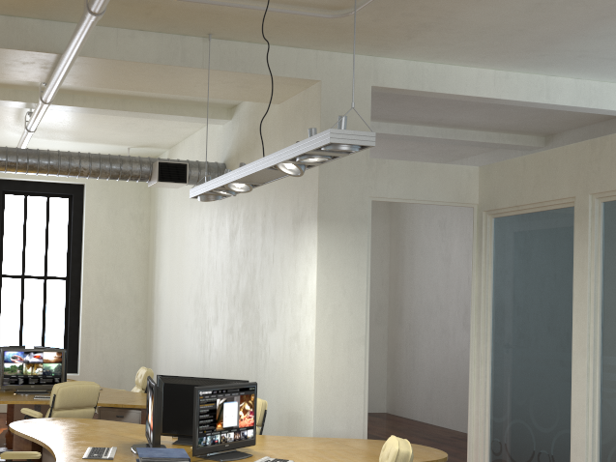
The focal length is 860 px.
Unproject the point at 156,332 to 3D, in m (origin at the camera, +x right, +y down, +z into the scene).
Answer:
(-2.52, 1.68, 14.08)

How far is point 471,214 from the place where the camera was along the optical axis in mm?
14501

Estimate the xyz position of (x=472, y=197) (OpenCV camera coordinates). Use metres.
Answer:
(1.64, -0.33, 9.28)

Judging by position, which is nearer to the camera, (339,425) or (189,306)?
(339,425)

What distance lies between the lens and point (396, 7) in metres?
7.54

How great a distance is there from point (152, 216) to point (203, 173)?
397 cm

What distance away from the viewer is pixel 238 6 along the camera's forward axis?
726cm

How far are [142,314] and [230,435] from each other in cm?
849

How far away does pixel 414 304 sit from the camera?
15.9 meters

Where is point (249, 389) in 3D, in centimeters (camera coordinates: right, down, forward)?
(-46, 125, 675)

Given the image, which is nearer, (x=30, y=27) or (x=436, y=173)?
(x=30, y=27)

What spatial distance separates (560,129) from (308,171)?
16.7 ft

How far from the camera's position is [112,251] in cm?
1457

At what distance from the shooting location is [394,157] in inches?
577

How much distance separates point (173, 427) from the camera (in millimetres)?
6989

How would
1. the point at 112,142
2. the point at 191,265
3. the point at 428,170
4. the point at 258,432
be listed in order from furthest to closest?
the point at 112,142
the point at 191,265
the point at 428,170
the point at 258,432

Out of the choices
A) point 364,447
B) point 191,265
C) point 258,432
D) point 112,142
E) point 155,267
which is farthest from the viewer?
point 155,267

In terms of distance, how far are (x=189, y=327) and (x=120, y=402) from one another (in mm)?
2809

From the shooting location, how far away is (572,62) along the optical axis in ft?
30.5

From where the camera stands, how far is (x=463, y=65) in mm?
9317

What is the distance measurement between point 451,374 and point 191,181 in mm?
6089

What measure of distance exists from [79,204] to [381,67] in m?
7.38

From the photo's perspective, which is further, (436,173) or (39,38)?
(436,173)
